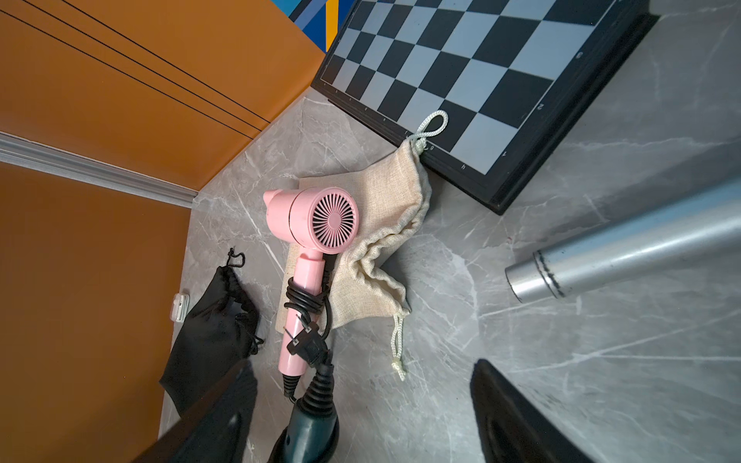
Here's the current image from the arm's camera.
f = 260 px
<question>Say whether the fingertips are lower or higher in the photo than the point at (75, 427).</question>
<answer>Higher.</answer>
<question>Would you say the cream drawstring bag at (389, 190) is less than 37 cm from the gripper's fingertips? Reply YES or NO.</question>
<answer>YES.</answer>
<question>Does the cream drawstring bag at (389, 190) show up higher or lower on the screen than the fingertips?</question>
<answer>Higher.</answer>
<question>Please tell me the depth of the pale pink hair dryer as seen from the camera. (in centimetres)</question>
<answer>25.5</answer>
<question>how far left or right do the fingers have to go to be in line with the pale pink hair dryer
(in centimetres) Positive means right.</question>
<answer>-5.1</answer>
